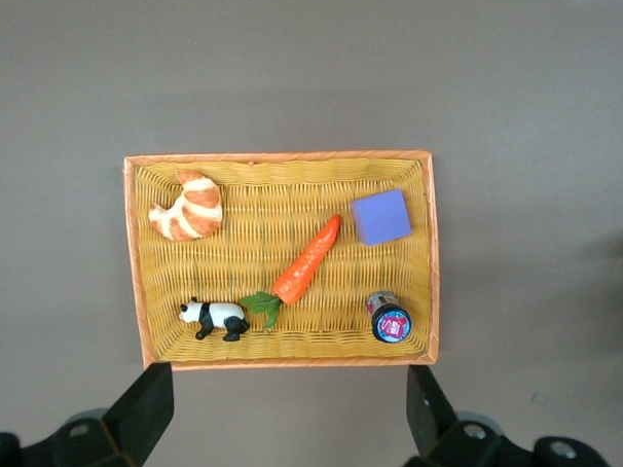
Operator: camera to point (x=119, y=22) distance pls
a. 288 mm
b. 549 mm
Robot: b.
Operator: Tell me how far it is between point (x=78, y=346) and point (x=24, y=219).
a. 99 mm
b. 199 mm
c. 400 mm
d. 49 mm
Robot: b.
Operator: Kindly provide the distance between point (x=27, y=66) and point (x=350, y=320).
a. 410 mm
b. 575 mm
c. 208 mm
d. 292 mm
Robot: b.
Operator: Give an estimate of the distance between point (x=119, y=22) and point (x=404, y=256).
a. 240 mm
b. 511 mm
Robot: b.
Operator: depth of point (x=350, y=320)
a. 964 mm
b. 352 mm
c. 582 mm
Robot: c.
Operator: Estimate depth: point (x=27, y=66).
a. 552 mm
b. 251 mm
c. 114 mm
Robot: a.
Operator: How far away from the viewer does point (x=24, y=219) sit?
a. 277 mm
b. 569 mm
c. 397 mm
Robot: b.
